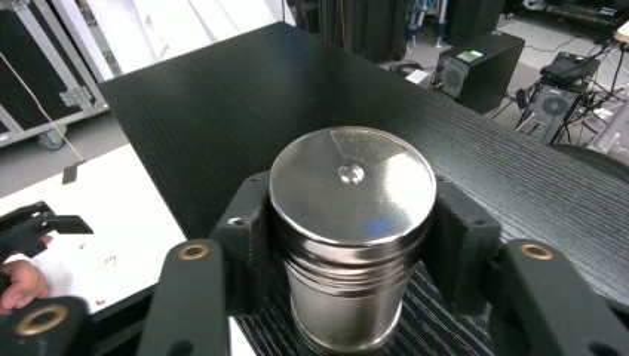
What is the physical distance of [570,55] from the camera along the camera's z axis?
133.8cm

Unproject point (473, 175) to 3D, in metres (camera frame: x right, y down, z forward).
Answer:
(0.091, -0.001, 0.184)

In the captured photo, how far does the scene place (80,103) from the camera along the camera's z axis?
5.326ft

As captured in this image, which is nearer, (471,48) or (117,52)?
(471,48)

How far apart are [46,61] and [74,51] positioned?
4.82 inches

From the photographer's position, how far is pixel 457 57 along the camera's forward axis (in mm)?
1414

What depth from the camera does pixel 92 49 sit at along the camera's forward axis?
1.539 meters

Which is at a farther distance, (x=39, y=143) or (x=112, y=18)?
(x=39, y=143)

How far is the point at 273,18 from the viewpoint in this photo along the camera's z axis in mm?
1818

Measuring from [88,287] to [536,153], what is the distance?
1.548ft

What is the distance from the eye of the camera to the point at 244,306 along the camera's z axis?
7.5 centimetres

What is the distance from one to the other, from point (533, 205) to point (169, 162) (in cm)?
21.1

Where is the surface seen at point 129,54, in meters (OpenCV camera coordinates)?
(-0.947, -0.633, 1.645)

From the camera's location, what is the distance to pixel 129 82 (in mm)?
282

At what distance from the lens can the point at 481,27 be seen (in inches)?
81.32

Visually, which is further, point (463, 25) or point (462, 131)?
point (463, 25)

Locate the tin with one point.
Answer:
[349, 223]

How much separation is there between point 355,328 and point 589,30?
3.027 metres
